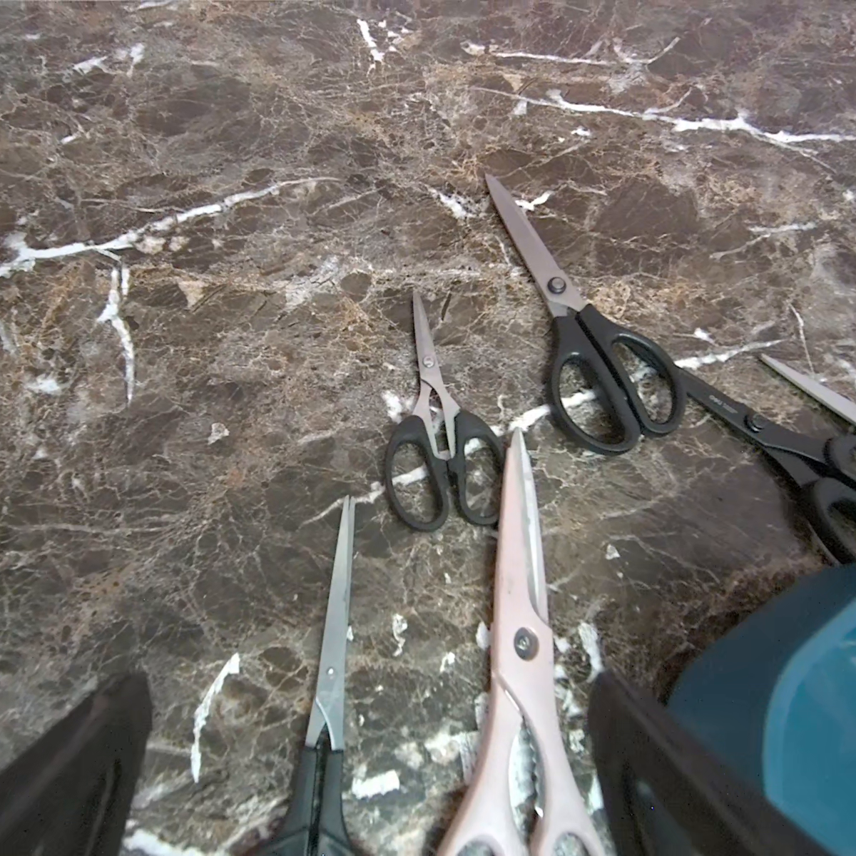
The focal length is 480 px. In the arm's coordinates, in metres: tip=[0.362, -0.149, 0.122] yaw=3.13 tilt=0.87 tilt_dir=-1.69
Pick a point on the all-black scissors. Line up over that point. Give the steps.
All-black scissors: at (837, 494)
Where the gripper would land: (335, 670)
Error right in the picture ≈ 0.241 m
Error up in the picture ≈ 0.072 m
Picture right, in the arm's axes = (cos(yaw), sin(yaw)) = (cos(3.13), sin(3.13)) = (-1.000, 0.012)
Picture up, in the arm's axes = (-sin(yaw), cos(yaw)) = (-0.012, -1.000)
Move = error right * picture right + error up * picture up = 0.241 * (-1.000, 0.012) + 0.072 * (-0.012, -1.000) = (-0.242, -0.069) m
New position = tip + move = (0.362, -0.149) + (-0.242, -0.069) = (0.120, -0.218) m
Distance to move = sqrt((-0.242)^2 + (-0.069)^2) = 0.252 m
Lined up already (within 0.02 m)? 0.252 >= 0.02, so no
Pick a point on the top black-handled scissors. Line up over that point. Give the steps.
Top black-handled scissors: at (590, 337)
Where the gripper would land: (335, 670)
Error right in the picture ≈ 0.127 m
Error up in the picture ≈ 0.146 m
Picture right, in the arm's axes = (cos(yaw), sin(yaw)) = (cos(3.13), sin(3.13)) = (-1.000, 0.012)
Picture up, in the arm's axes = (-sin(yaw), cos(yaw)) = (-0.012, -1.000)
Move = error right * picture right + error up * picture up = 0.127 * (-1.000, 0.012) + 0.146 * (-0.012, -1.000) = (-0.129, -0.144) m
New position = tip + move = (0.362, -0.149) + (-0.129, -0.144) = (0.233, -0.293) m
Distance to move = sqrt((-0.129)^2 + (-0.144)^2) = 0.193 m
Lined up already (within 0.02 m)? 0.193 >= 0.02, so no
